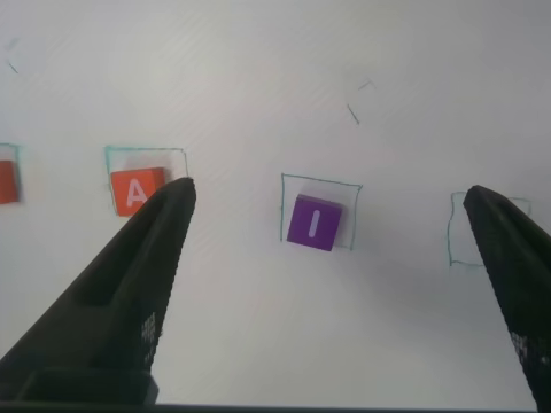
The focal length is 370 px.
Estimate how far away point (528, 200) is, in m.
0.237
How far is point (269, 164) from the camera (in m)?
0.246
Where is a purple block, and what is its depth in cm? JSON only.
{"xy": [317, 212], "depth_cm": 23.5}
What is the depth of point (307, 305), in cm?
26.4
